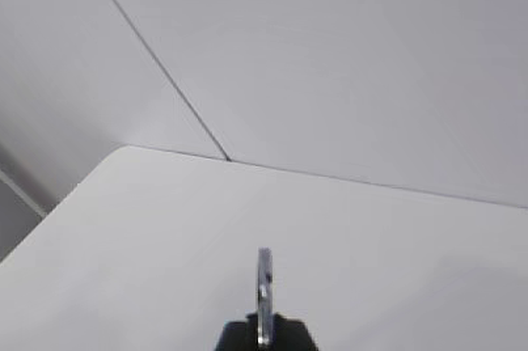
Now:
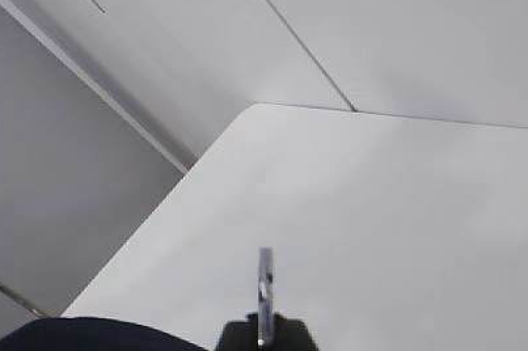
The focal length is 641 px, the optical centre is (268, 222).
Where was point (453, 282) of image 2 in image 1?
[328, 328]
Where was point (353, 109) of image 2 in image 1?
[227, 158]
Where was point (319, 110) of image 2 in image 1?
[191, 156]
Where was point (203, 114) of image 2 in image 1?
[66, 153]
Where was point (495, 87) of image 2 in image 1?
[364, 143]
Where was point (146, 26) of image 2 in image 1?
[7, 60]
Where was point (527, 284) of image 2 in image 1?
[396, 330]
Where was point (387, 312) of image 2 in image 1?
out of view
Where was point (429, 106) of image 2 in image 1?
[301, 158]
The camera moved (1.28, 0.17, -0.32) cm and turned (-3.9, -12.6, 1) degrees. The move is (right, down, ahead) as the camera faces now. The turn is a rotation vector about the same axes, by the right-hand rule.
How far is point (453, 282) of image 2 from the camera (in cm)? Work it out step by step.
Same point in image 1: (328, 328)
Lens distortion: small
Without the rotation = (328, 328) rotated by (3.9, 12.6, -1) degrees = (476, 285)
Disparity in x = 476 - 453 = 23 px
Pixels from centre = 476 - 268 = 208 px
Depth = (focal length × move right - pixels from centre × move ahead) / disparity = (641 × 1.28 - 208 × (-0.32)) / 23 = (820.48 - (-66.56)) / 23 = 887.04 / 23 = 38.6 cm
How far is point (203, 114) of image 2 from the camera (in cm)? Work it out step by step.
Same point in image 1: (66, 153)
Lens distortion: small
Without the rotation = (66, 153) rotated by (3.9, 12.6, -1) degrees = (211, 114)
Disparity in x = 211 - 203 = 8 px, too small to triangulate
Depth by eye ≈ 96.9 cm
